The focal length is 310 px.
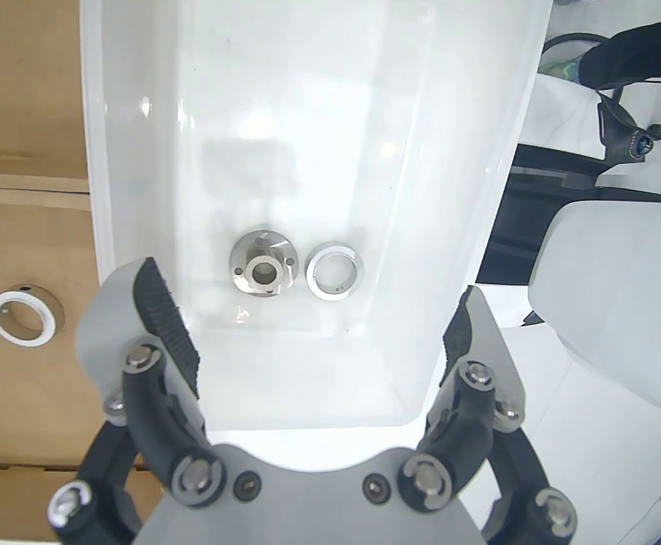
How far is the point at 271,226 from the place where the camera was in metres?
0.24

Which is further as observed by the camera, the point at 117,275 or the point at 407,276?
the point at 407,276

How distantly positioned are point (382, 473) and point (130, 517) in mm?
57

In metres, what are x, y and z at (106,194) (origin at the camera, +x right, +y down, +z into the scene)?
(-0.101, -0.035, 0.129)

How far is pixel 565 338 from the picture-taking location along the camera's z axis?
1.140ft

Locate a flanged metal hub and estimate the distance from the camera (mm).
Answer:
[262, 268], 235 mm

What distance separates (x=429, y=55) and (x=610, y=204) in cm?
24.3

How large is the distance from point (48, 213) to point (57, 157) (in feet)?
0.14

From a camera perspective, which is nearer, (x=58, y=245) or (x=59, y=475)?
(x=58, y=245)

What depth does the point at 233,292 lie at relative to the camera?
0.25 meters

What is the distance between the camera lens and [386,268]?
0.914 feet

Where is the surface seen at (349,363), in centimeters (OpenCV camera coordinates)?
(1.9, 9.2, 30.8)

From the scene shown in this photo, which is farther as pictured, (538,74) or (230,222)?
(538,74)

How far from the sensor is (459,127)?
0.782 ft

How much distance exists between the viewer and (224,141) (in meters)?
0.21

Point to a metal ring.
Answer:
(333, 271)

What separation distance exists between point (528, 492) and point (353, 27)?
25.8 centimetres

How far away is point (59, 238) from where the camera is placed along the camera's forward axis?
0.21m

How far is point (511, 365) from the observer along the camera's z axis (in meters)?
0.09
